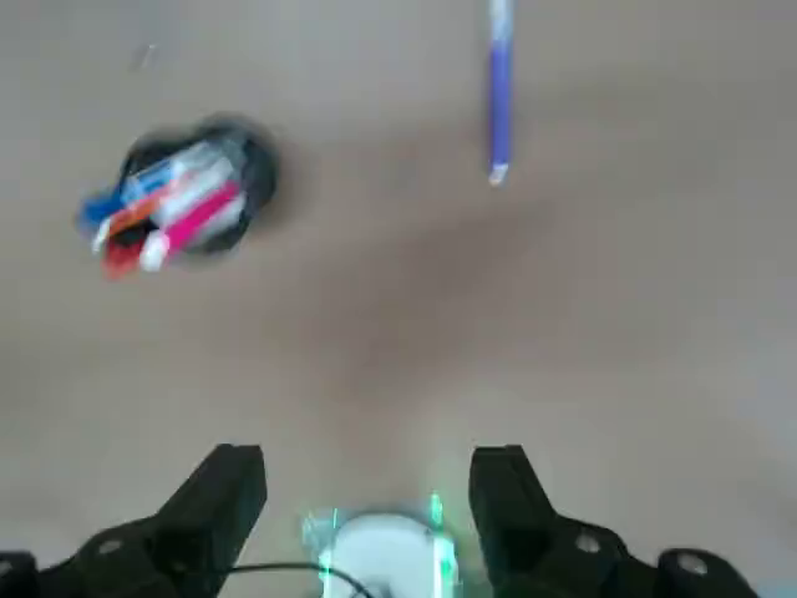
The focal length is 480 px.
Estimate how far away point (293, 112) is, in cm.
39.8
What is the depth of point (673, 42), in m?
0.36
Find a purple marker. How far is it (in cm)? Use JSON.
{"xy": [499, 87], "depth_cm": 37.9}
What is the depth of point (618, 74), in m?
0.38
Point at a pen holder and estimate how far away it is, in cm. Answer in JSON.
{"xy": [187, 199], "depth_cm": 34.1}
